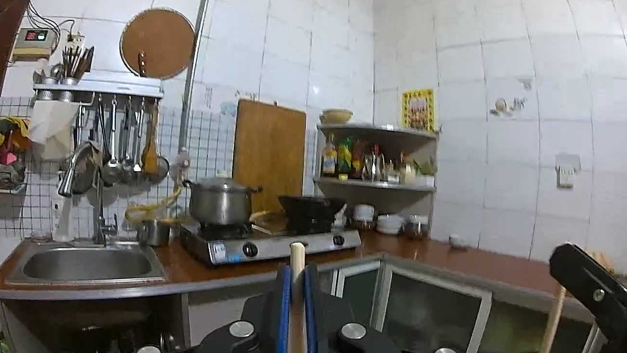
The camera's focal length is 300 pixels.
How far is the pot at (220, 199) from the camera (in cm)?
107.5
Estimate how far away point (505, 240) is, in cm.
131.8
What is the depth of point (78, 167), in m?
0.83
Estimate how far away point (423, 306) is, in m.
1.16
